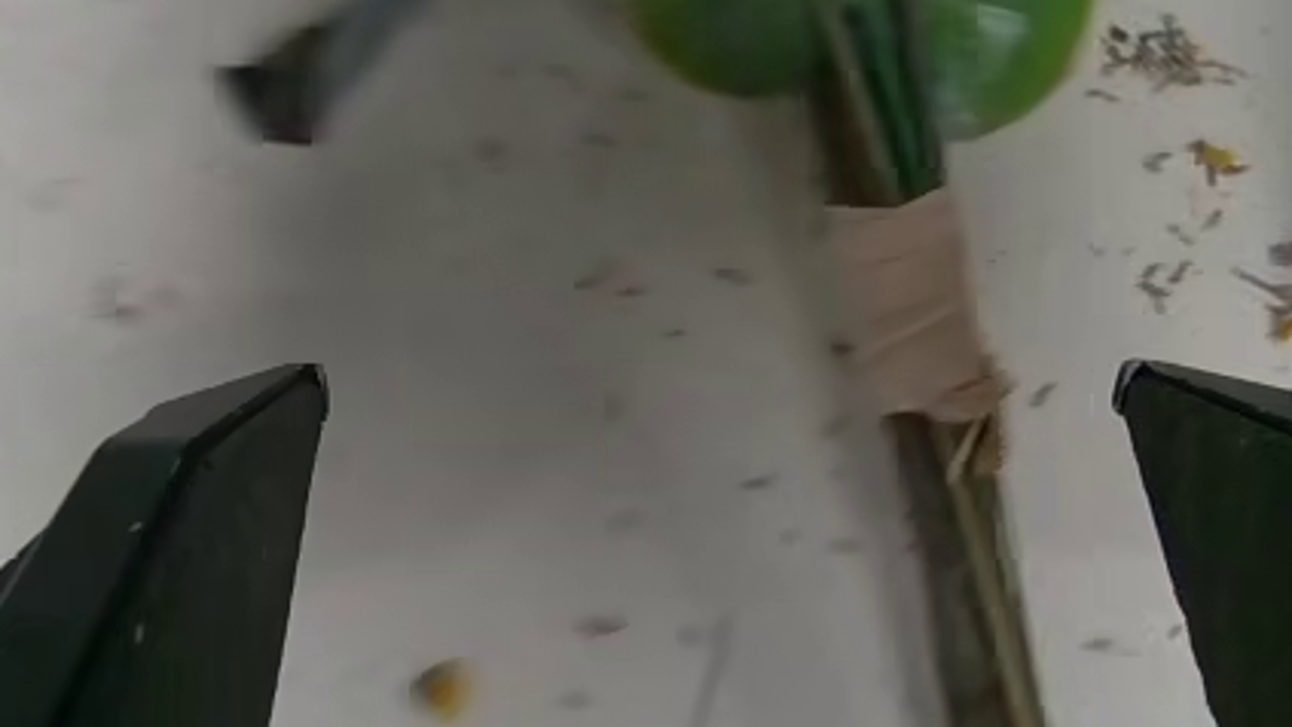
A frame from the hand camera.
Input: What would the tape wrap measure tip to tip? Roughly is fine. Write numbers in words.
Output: Two centimetres
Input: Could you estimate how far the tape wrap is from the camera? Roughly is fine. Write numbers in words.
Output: Twelve centimetres
